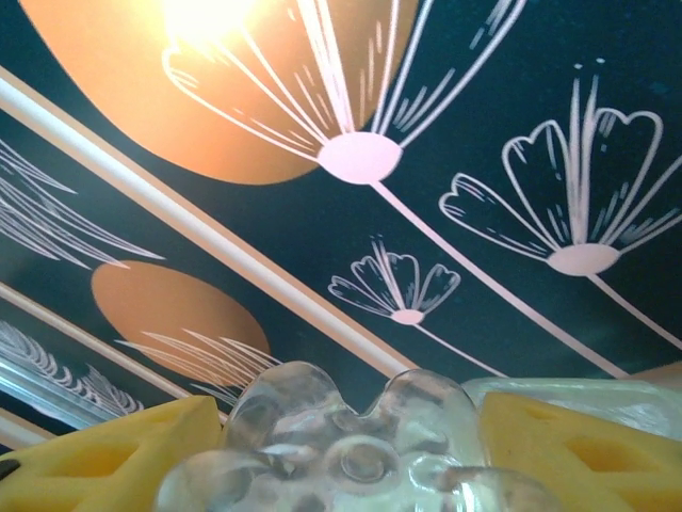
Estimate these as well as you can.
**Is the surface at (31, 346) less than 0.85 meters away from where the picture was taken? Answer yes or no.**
Yes.

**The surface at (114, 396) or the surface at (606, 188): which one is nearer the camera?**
surface at (606, 188)

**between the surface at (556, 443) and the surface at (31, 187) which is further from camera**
surface at (31, 187)

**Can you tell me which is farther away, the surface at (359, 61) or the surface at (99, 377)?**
surface at (99, 377)

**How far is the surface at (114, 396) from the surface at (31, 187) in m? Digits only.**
0.450

